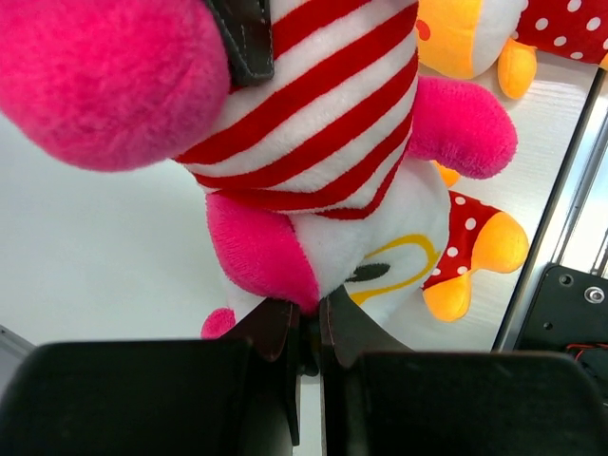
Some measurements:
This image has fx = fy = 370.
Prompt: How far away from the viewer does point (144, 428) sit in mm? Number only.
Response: 30

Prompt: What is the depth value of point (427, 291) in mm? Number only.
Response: 302

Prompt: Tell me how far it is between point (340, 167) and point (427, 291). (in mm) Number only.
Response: 238

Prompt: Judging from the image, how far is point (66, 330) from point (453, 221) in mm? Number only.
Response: 515

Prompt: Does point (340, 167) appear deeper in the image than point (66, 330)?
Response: no

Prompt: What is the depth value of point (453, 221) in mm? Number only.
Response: 270

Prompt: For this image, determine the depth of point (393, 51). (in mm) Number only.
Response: 86

